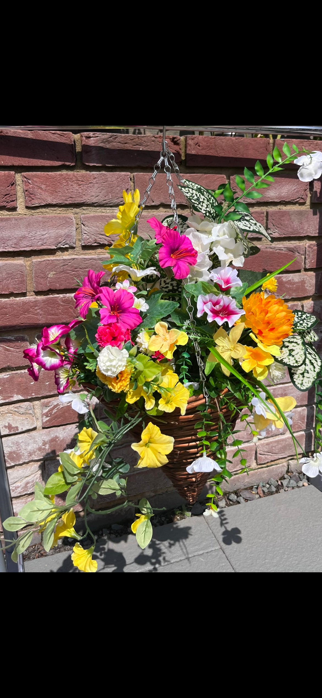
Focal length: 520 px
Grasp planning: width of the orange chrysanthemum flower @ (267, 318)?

approximately 0.093 m

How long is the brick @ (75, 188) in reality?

approximately 0.238 m

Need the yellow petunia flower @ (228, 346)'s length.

approximately 0.084 m

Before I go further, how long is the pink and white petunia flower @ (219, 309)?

approximately 0.076 m

